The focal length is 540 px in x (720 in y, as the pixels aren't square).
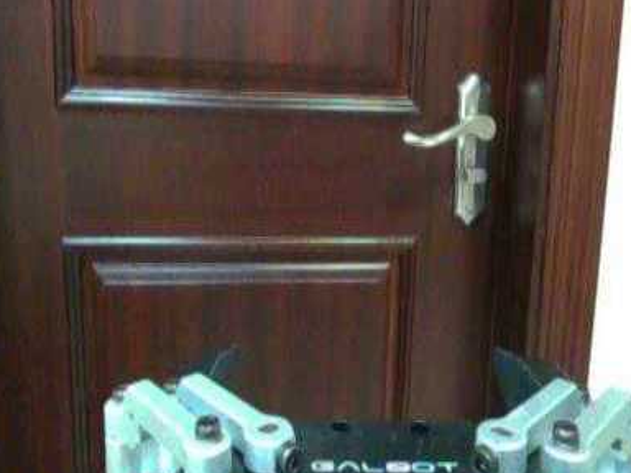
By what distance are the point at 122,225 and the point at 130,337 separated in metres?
0.115

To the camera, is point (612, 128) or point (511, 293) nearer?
point (612, 128)

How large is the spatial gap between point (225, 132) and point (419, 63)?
261 mm

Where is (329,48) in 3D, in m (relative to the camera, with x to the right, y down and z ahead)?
(0.018, -0.183, 0.677)

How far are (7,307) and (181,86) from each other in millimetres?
315

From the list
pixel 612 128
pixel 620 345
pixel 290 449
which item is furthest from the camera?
pixel 620 345

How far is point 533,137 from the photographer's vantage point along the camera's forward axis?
0.642m

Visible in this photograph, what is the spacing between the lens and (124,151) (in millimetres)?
686

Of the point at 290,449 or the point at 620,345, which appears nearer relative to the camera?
the point at 290,449

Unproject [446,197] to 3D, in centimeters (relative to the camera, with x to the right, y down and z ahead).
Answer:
(17.8, -4.1, 72.0)

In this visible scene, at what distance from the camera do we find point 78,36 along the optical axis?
2.151 feet

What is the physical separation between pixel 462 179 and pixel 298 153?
22.2cm

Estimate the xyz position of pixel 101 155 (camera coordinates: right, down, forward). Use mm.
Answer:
(-271, -79, 685)

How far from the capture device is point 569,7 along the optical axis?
0.579 metres

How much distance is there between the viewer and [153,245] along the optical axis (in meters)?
0.710

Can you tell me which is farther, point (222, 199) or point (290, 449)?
point (222, 199)

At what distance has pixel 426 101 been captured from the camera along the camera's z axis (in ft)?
2.288

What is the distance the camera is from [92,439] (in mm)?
762

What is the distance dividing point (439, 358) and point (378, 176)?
8.69 inches

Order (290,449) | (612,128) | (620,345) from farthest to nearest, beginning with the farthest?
(620,345) → (612,128) → (290,449)

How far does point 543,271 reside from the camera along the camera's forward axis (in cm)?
63.8

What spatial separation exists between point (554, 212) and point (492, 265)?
0.427 feet

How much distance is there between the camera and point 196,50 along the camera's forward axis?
668 mm
